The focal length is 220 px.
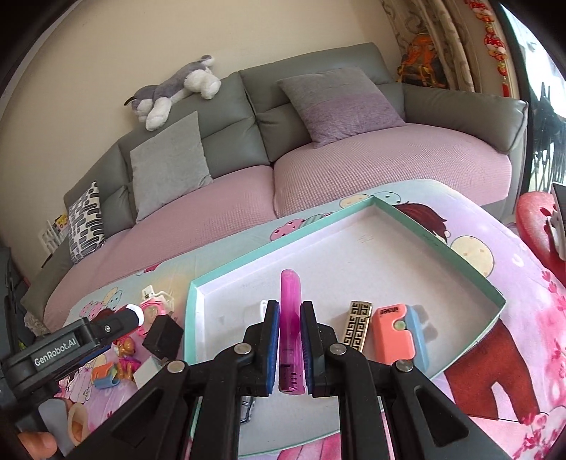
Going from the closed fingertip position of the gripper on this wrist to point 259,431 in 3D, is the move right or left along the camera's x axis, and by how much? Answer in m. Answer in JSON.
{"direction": "left", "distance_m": 0.024}

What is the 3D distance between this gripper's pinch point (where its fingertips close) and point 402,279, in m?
0.146

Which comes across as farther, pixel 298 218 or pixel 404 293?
pixel 298 218

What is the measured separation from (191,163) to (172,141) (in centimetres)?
16.6

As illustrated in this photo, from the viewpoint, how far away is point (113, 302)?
37.1 centimetres

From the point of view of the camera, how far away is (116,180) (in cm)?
92.2

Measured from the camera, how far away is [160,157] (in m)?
0.758

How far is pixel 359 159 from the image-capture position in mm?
502

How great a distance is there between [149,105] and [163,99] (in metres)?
0.128

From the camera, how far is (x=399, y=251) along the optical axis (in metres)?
0.237

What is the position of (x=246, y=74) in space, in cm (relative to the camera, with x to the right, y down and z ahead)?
(-19.8, -87.1, 80.6)

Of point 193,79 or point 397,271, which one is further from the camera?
point 193,79

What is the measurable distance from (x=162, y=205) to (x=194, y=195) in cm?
18.6

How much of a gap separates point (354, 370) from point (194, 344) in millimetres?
208

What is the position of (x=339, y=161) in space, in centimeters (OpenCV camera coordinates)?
(13.6, -23.1, 52.2)

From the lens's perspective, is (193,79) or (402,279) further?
(193,79)

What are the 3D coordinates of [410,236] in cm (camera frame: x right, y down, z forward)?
(15.3, -1.7, 23.9)

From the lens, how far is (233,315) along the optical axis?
0.252 meters

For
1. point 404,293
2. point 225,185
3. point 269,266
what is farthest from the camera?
point 225,185

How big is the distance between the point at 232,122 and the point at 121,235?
796 millimetres

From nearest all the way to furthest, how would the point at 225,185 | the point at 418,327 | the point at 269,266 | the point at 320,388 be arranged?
1. the point at 320,388
2. the point at 418,327
3. the point at 269,266
4. the point at 225,185

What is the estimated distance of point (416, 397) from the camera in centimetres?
4.6

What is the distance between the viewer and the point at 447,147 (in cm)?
44.0

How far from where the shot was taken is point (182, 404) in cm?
5.0

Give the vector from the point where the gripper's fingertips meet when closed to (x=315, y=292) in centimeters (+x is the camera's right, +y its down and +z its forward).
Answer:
(3.1, 1.1, 10.9)

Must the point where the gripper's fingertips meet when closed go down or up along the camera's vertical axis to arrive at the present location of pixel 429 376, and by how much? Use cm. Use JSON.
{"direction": "down", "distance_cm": 6.6}

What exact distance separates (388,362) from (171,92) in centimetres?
131.4
